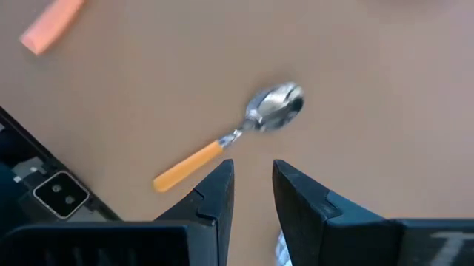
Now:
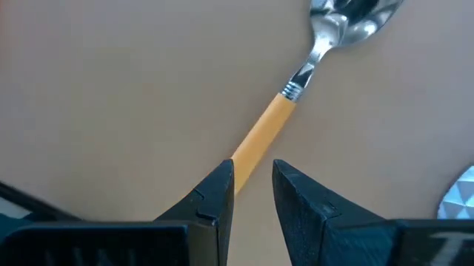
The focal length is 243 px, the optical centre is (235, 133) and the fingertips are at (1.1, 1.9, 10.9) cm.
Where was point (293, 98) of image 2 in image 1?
[223, 145]
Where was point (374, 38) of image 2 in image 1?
[283, 128]
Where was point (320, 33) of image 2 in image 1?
[250, 117]
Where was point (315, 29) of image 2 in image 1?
[247, 113]
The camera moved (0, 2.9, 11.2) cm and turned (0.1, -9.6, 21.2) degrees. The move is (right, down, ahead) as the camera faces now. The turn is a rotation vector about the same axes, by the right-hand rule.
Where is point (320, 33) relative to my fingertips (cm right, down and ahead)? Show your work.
Same point in image 1: (250, 117)
Lens distortion: small
With the camera's turn undone = (250, 117) rotated by (-0.1, 9.6, -21.2) degrees = (284, 105)
Shift in y = 105 - 33 = 72 px
Pixels from centre = 105 - 133 = -28 px
Depth = (focal length × move down - pixels from centre × move ahead) / shift = (243 × 2.9 - (-28) × 11.2) / 72 = (704.7 - (-313.6)) / 72 = 1018.3 / 72 = 14.1 cm
Right of the camera = (x - centre x) × depth / focal length = (320 - 235) × 14.1 / 243 = 4.9 cm
Down from the camera = (y - centre y) × depth / focal length = (33 - 133) × 14.1 / 243 = -5.8 cm
Offset = (right, down, depth) - fingertips = (4.9, -5.8, 14.1) - (1.1, 1.9, 10.9) = (3.8, -7.7, 3.2) cm
Between the fingers? no
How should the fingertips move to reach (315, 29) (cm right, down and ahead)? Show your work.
Same point in image 1: (247, 113)
Lens distortion: small
With the camera's turn undone = (247, 113) rotated by (-0.1, 9.6, -21.2) degrees = (279, 102)
Shift in y = 102 - 29 = 73 px
Pixels from centre = 102 - 133 = -31 px
Depth = (focal length × move down - pixels from centre × move ahead) / shift = (243 × 2.9 - (-31) × 11.2) / 73 = (704.7 - (-347.2)) / 73 = 1051.9 / 73 = 14.4 cm
Right of the camera = (x - centre x) × depth / focal length = (315 - 235) × 14.4 / 243 = 4.7 cm
Down from the camera = (y - centre y) × depth / focal length = (29 - 133) × 14.4 / 243 = -6.2 cm
Offset = (right, down, depth) - fingertips = (4.7, -6.2, 14.4) - (1.1, 1.9, 10.9) = (3.6, -8.1, 3.5) cm
Between the fingers? no
